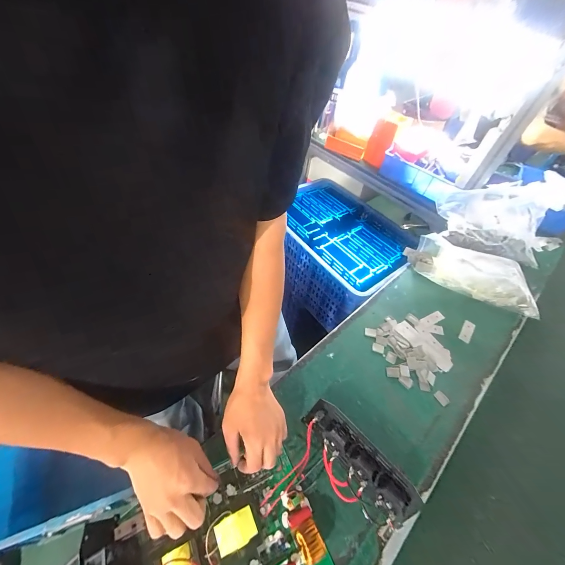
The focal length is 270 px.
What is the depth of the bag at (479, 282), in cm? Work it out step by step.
Edges: (403, 252), (534, 298)
Physical size ≈ 34.2 cm
Size in the image = √((534 - 403)² + (298 - 252)²) = 139 px
Distance from the camera = focal length · physical size / size in the image = 270 · 34.2 / 139 = 66.4 cm
